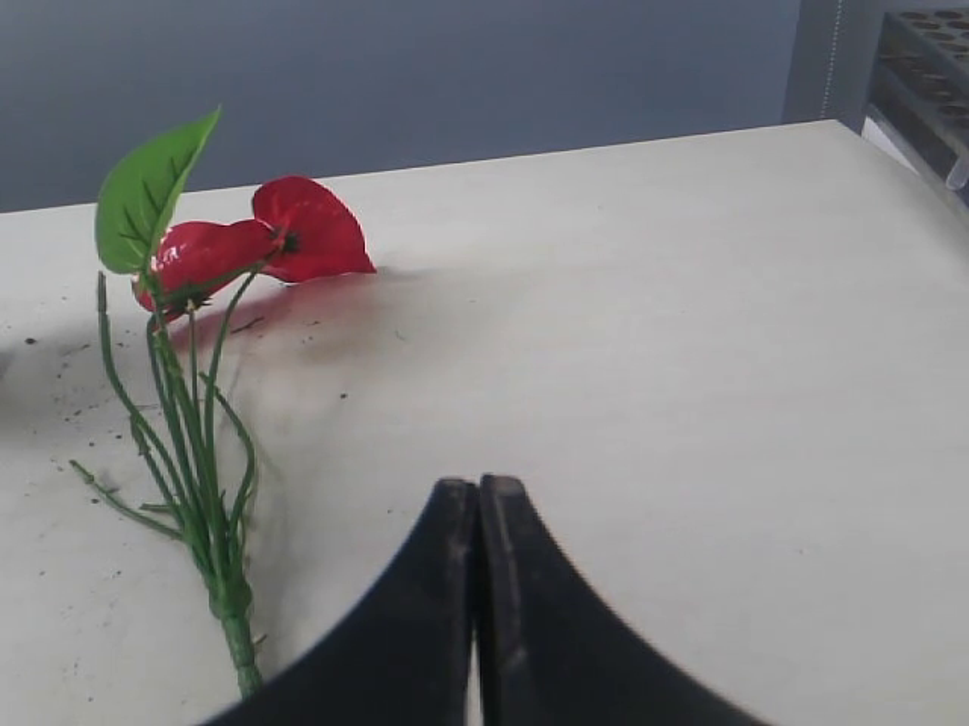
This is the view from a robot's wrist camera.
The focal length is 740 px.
how far is the flower at (x=318, y=233) in front of gripper along the direction its pointing 37.9 cm
Does the flower at (x=318, y=233) lie on the left-hand or right-hand side of the gripper? left
